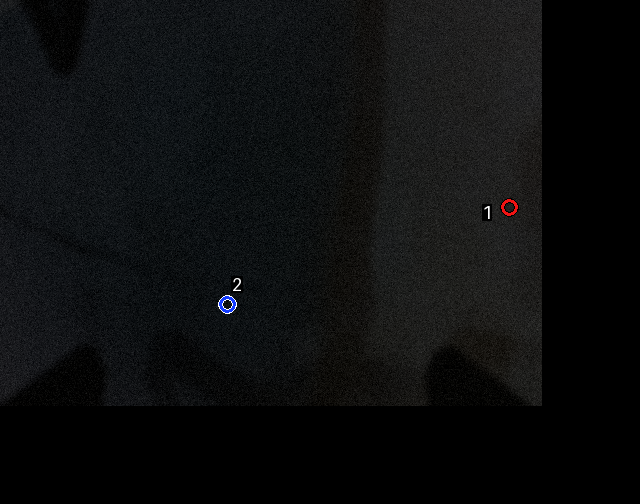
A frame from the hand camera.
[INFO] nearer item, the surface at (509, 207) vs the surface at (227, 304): The surface at (509, 207)
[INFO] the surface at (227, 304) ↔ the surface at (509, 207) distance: 9.1 cm
